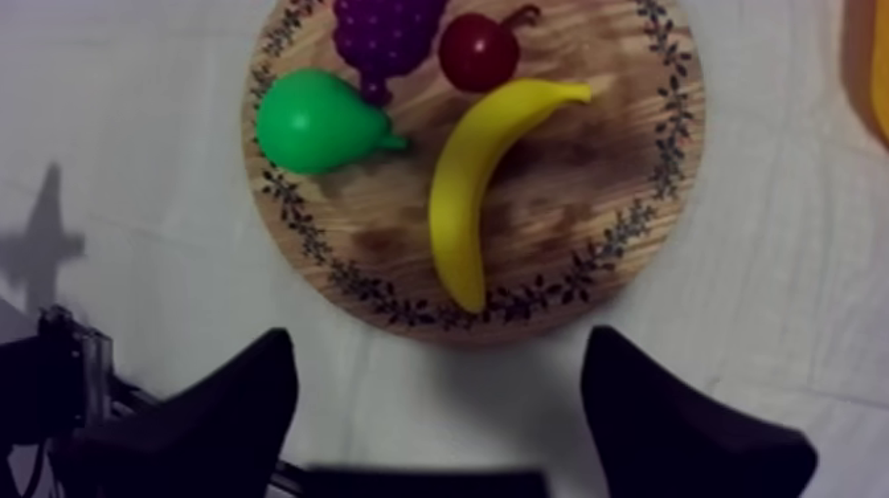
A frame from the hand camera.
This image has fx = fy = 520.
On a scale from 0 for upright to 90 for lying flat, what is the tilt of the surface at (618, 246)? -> 83 deg
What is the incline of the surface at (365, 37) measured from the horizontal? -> 14 deg
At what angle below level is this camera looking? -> 78 deg
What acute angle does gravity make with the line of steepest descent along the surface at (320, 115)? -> 56 deg
